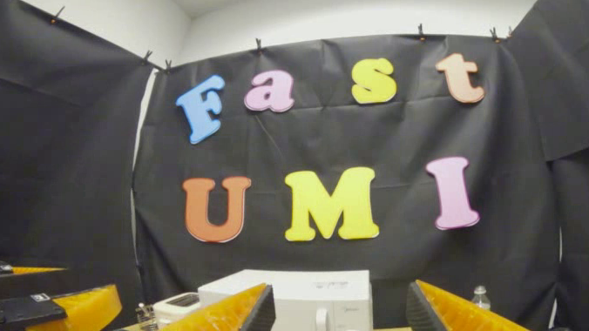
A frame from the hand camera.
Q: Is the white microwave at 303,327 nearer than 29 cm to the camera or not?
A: Nope.
